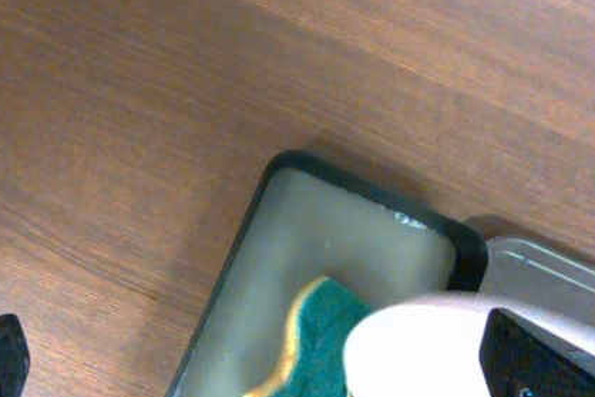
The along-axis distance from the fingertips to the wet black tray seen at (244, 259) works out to 23.8 cm.
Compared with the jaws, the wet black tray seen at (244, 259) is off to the left.
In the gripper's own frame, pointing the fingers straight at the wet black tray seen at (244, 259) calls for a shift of 1.1 cm left and 15.7 cm down.
